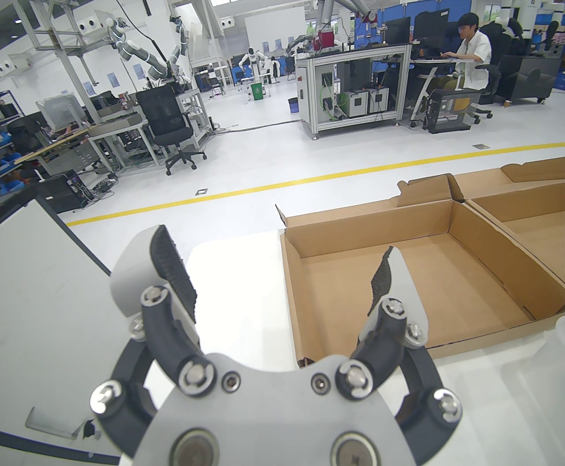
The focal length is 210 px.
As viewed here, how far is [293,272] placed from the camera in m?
0.317

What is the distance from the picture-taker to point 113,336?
1.659 feet

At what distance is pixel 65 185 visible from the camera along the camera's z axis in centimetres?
260.8

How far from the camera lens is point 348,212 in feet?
1.518

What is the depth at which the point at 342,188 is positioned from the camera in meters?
1.938

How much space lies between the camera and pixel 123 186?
3004 millimetres

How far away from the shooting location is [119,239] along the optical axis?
6.457ft

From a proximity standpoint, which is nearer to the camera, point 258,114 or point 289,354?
point 289,354

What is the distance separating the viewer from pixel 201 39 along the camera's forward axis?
5.164 metres

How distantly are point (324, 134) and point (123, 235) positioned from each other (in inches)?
111.94

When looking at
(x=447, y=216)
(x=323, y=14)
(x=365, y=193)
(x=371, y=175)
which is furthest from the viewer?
(x=323, y=14)

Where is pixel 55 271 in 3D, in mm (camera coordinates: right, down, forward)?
(-449, 72, 402)

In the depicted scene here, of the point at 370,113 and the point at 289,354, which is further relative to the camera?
the point at 370,113

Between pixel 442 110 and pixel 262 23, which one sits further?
pixel 262 23

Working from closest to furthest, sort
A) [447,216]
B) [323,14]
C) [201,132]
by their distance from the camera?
[447,216] < [323,14] < [201,132]

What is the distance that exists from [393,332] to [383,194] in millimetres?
1948

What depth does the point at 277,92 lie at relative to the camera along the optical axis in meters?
5.502

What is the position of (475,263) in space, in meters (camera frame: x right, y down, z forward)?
(0.328, 0.045, 0.327)

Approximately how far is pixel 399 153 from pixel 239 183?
180.2 cm

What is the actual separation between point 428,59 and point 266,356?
3672mm

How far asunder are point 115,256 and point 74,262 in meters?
1.623

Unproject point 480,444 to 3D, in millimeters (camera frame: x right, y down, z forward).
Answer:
(202, 205, 173)

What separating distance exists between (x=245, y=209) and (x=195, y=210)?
0.542m
